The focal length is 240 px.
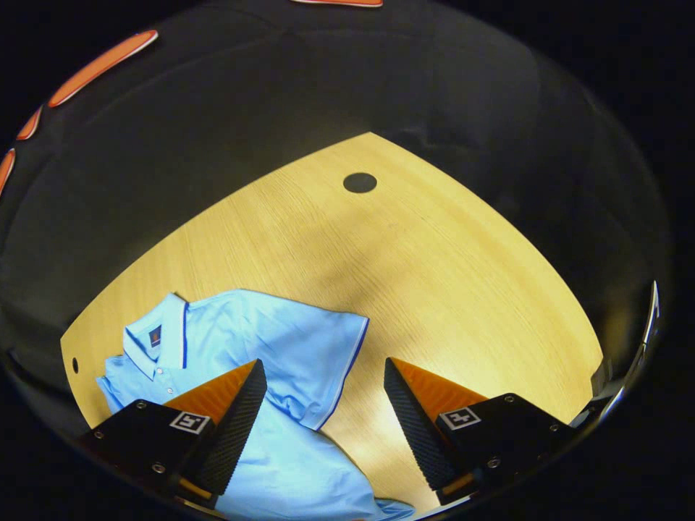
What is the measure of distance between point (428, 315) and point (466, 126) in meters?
0.517

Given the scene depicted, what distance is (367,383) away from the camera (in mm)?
202

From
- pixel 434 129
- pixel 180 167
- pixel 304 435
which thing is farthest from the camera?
pixel 434 129

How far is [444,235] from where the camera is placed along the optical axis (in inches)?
11.25

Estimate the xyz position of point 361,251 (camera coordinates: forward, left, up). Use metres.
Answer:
(0.287, -0.018, 0.013)

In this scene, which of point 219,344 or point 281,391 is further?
point 219,344

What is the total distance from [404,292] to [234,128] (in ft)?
1.163

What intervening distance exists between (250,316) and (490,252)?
320mm

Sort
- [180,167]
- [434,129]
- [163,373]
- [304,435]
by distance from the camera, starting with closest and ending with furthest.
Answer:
[304,435] → [163,373] → [180,167] → [434,129]

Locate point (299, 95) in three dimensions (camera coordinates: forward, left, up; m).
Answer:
(0.268, 0.063, 0.292)

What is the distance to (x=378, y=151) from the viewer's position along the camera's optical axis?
15.85 inches

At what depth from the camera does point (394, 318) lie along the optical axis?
0.779ft

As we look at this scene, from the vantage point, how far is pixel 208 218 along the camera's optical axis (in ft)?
1.194

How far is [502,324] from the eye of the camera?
215 mm

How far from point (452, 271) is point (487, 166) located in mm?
480

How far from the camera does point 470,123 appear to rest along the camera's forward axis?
407mm

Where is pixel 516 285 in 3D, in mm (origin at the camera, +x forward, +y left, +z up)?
(236, -217, -33)

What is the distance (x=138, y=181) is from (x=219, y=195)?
168 mm

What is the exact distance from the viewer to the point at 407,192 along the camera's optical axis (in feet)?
1.094

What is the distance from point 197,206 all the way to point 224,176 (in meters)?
0.085

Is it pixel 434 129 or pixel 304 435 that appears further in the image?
pixel 434 129

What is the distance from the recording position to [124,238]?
0.278 metres

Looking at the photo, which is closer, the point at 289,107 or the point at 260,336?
the point at 260,336
